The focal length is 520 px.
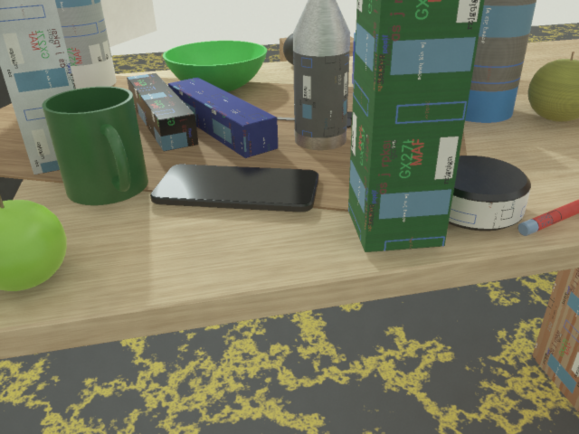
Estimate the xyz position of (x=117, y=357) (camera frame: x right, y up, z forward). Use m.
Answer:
(-0.526, -0.429, 1.577)

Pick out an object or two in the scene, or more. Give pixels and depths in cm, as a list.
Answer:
- can [488,193]: 42.0 cm
- bowl [216,55]: 84.8 cm
- box [163,112]: 59.4 cm

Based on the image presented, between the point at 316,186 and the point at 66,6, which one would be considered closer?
the point at 316,186

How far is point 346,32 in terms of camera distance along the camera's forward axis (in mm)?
537

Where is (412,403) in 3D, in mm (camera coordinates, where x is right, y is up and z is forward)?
(334, -509, 1408)

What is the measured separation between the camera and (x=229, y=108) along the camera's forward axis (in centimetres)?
60.2

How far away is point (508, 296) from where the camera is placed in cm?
178.2

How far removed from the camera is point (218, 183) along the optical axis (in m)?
0.504

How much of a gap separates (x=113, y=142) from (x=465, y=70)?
0.284m

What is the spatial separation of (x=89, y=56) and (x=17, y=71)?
0.298 meters

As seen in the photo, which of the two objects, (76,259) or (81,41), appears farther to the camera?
(81,41)

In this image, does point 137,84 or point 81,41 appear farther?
point 81,41

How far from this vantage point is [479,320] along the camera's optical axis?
1681 millimetres

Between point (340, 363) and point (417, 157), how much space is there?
4.128 feet

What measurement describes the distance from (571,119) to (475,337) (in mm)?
1125

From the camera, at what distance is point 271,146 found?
0.587 meters

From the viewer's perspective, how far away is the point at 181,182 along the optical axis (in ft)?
1.670

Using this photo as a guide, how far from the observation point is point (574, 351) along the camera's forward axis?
135.6 centimetres
